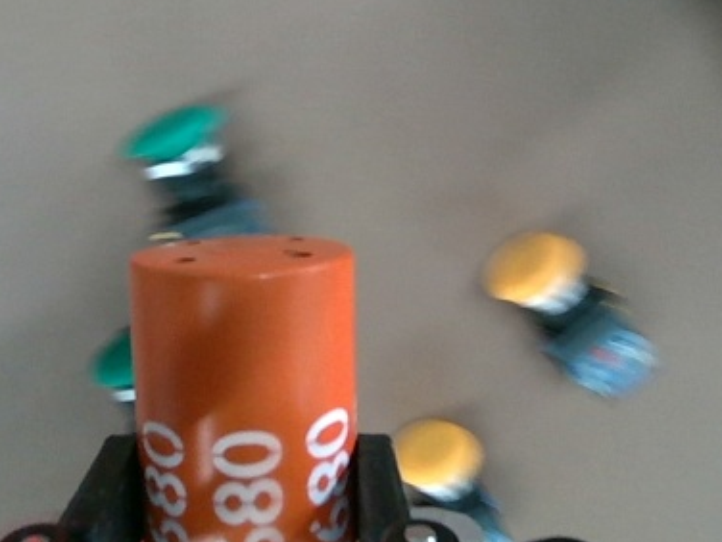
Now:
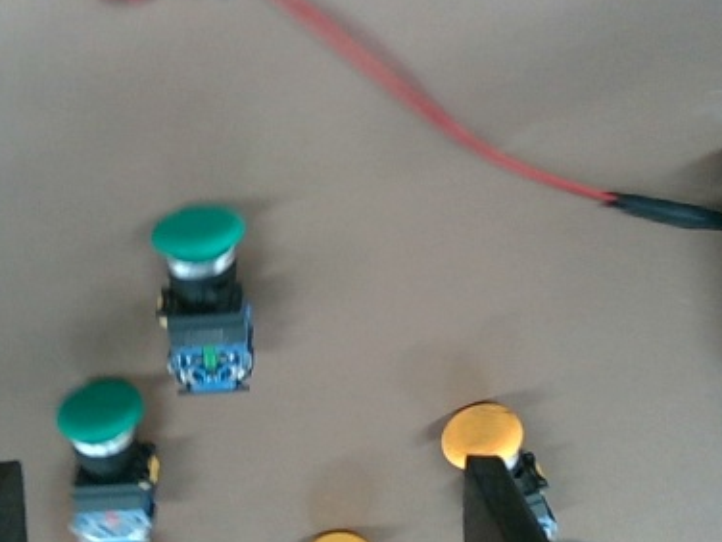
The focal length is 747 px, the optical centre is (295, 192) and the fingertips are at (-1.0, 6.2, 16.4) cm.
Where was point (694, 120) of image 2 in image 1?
out of view
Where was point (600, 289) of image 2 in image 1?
[603, 76]
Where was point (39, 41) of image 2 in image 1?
out of view
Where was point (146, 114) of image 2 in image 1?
[88, 29]
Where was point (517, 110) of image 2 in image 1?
out of view
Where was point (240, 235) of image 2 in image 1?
[218, 123]
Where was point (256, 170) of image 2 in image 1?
[217, 54]
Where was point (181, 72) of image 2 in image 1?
out of view
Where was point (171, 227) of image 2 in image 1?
[144, 135]
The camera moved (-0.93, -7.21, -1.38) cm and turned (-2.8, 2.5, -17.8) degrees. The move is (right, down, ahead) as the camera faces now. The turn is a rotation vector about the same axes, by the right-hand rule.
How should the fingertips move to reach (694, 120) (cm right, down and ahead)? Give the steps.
In image 1: out of view, so can't triangulate
Depth by eye ~ 32.3 cm
Right of the camera ~ 17.4 cm
Down from the camera ~ -3.2 cm
From the fingertips = (right, down, depth) - fingertips = (17.4, -3.2, 32.3) - (-1.0, 6.2, 16.4) = (18.4, -9.4, 15.9) cm
Between the fingers? no
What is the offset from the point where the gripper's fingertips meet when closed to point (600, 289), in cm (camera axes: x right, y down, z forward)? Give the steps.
In image 1: (603, 76)
Lens distortion: small
Corrected for the turn = (603, 76) rotated by (2.8, -2.5, 17.8) degrees = (593, 135)
Disparity in y = 135 - 289 = -154 px
Pixels from centre = 135 - 192 = -57 px
Depth = (focal length * move down - pixels from centre * move ahead) / disparity = (747 * (-7.21) - (-57) * (-1.38)) / (-154) = (-5385.87 - 78.66) / (-154) = -5464.53 / (-154) = 35.5 cm
Right of the camera = (x - centre x) * depth / focal length = (600 - 295) * 35.5 / 747 = 14.5 cm
Down from the camera = (y - centre y) * depth / focal length = (289 - 192) * 35.5 / 747 = 4.6 cm
From the fingertips = (right, down, depth) - fingertips = (14.5, 4.6, 35.5) - (-1.0, 6.2, 16.4) = (15.5, -1.6, 19.1) cm
Between the fingers? no
